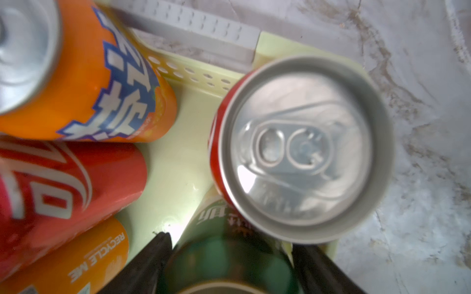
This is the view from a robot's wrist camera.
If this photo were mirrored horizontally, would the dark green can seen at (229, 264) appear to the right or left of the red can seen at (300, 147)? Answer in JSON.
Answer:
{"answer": "right"}
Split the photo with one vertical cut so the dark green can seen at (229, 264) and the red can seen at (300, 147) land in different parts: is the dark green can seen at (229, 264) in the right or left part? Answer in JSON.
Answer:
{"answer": "left"}
